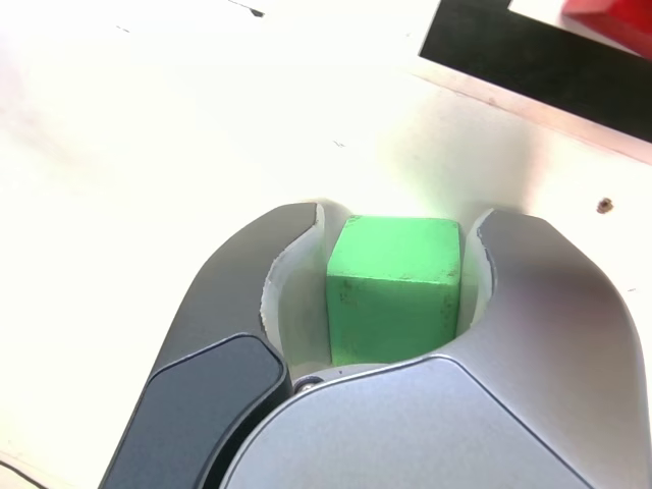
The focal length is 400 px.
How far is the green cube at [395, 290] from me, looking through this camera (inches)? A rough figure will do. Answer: 4 in
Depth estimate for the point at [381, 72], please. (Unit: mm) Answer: 124 mm
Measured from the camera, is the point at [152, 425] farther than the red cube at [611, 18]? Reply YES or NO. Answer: NO
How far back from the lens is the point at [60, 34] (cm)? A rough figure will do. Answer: 15 cm
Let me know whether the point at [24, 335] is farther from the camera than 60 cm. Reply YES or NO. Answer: NO
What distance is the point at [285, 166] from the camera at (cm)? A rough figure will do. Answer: 15 cm
